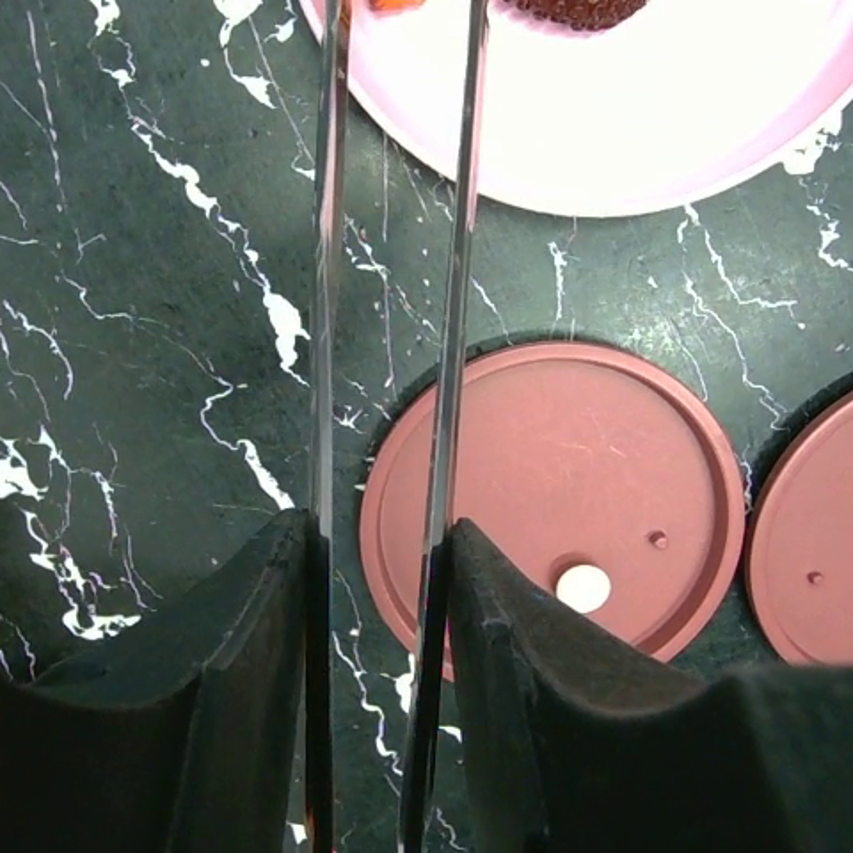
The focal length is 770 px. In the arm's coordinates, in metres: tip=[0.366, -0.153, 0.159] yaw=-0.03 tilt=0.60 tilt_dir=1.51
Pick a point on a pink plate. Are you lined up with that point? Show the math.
Pink plate: pixel (644, 111)
Spot straight below the gripper: (370, 378)
Gap right in the image ~ 0.090 m
Gap up in the image ~ 0.092 m
Image right, in the arm's axes = (cos(yaw), sin(yaw)) = (cos(-0.03), sin(-0.03)) = (1.000, -0.030)
Image up, in the arm's axes = (-sin(yaw), cos(yaw)) = (0.030, 1.000)
Move = gap right * image right + gap up * image up = 0.090 * (1.000, -0.030) + 0.092 * (0.030, 1.000) = (0.093, 0.089) m
New position = tip + move = (0.366, -0.153) + (0.093, 0.089) = (0.459, -0.064) m
Length of the move = sqrt(0.093**2 + 0.089**2) = 0.129 m
Lined up (within 0.02 m)? 0.129 >= 0.02, so no
